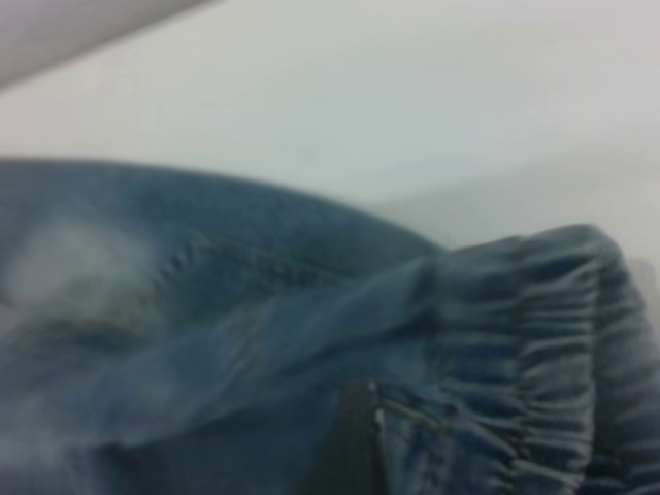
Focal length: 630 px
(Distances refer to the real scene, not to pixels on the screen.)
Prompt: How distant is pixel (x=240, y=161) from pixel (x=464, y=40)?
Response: Looks like 12.2 cm.

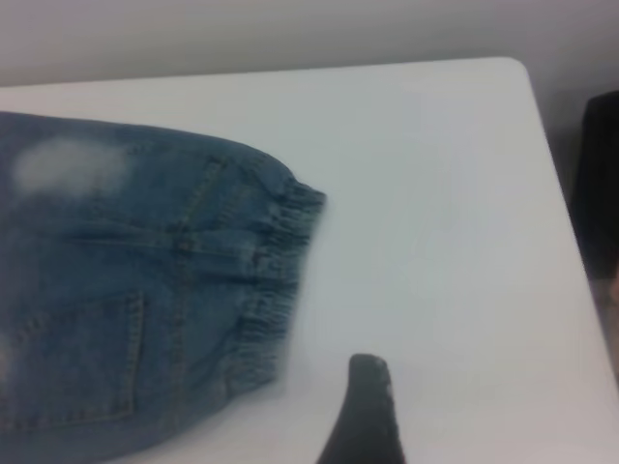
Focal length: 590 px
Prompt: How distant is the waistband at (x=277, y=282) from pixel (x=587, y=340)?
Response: Looks like 26.3 cm.

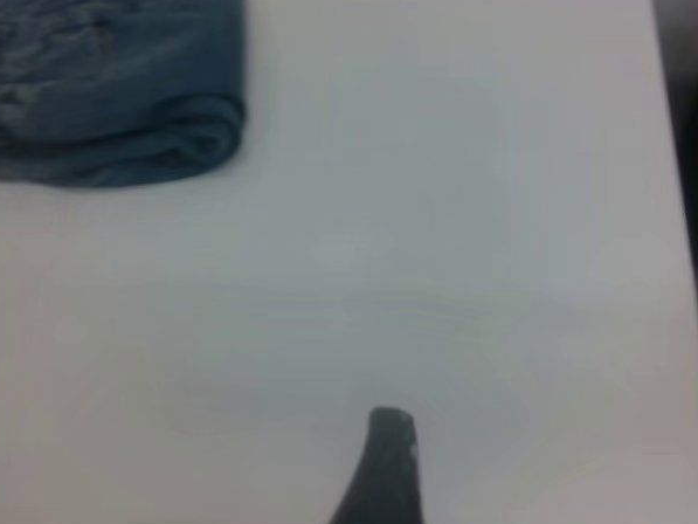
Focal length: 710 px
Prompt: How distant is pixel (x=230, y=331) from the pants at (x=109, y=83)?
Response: Looks like 21.5 cm.

